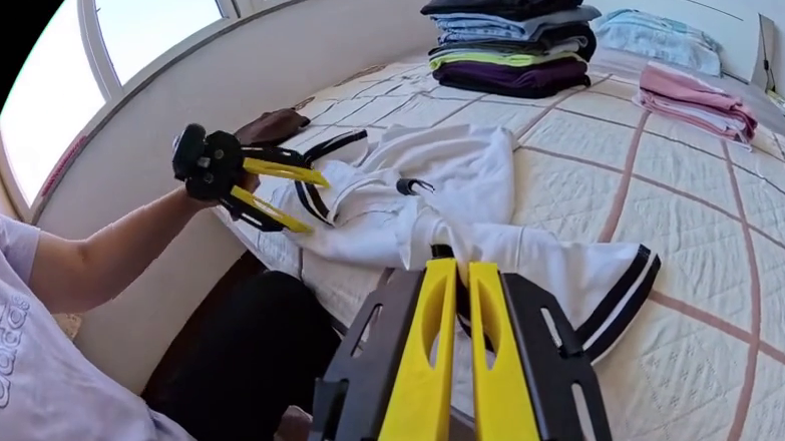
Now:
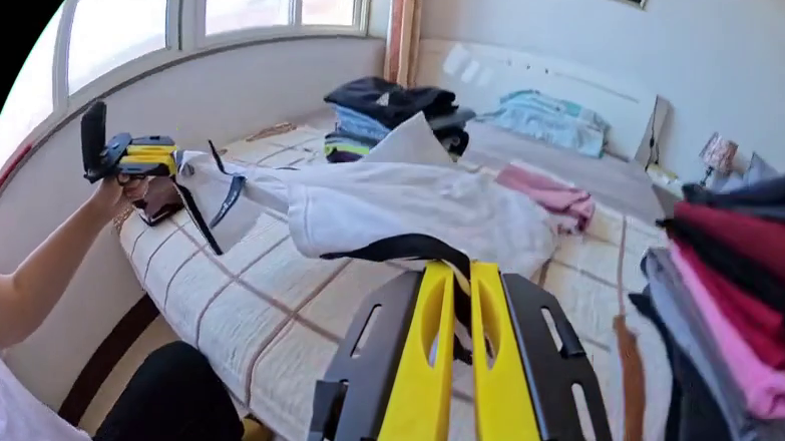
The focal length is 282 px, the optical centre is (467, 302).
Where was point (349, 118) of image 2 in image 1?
[457, 23]
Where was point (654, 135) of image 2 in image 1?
[767, 57]
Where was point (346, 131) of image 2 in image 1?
[454, 40]
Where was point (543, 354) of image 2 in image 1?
on the gripper
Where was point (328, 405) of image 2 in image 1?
on the gripper
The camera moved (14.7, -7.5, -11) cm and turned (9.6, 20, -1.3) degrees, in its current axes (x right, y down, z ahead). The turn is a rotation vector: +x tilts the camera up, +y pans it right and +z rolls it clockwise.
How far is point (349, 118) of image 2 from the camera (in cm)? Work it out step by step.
Match in image 1: (457, 23)
Lens distortion: too large to triangulate
Estimated depth: about 70.5 cm
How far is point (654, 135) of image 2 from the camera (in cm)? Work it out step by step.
Match in image 1: (767, 57)
Lens distortion: too large to triangulate
Estimated depth: about 157.7 cm
